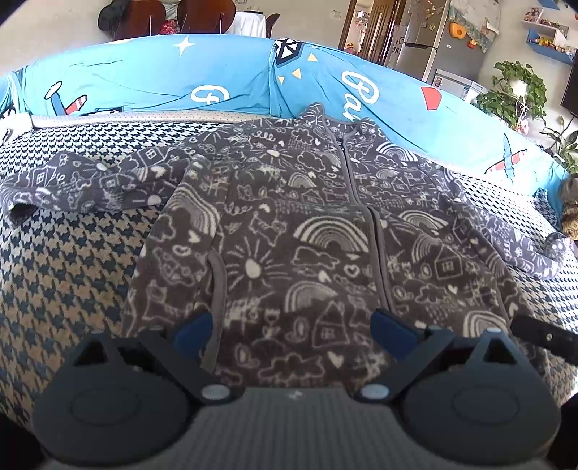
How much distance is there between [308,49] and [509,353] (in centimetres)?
56.3

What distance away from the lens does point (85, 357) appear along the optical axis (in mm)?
64

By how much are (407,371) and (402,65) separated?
2.976 meters

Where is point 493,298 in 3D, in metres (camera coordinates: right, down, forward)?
(0.208, 0.052, 0.222)

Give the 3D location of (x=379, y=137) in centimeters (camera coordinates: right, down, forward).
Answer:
(15.1, -19.9, 43.3)

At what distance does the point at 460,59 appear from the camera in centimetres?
161.0

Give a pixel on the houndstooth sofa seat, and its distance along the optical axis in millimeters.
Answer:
[72,260], 189 millimeters

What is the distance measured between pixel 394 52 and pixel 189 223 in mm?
3263

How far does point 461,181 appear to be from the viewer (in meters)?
0.500

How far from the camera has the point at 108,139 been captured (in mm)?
349

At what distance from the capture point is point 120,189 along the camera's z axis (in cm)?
22.3

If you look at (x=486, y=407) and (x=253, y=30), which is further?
(x=253, y=30)

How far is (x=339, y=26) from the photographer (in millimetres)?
3030

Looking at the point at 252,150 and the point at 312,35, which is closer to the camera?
the point at 252,150

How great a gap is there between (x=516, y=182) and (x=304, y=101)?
0.658m

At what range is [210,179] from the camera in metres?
0.239

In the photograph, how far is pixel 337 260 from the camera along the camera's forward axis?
0.237 meters

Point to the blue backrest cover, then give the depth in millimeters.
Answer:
(145,76), 400 millimeters

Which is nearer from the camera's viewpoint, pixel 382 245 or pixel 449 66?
pixel 382 245
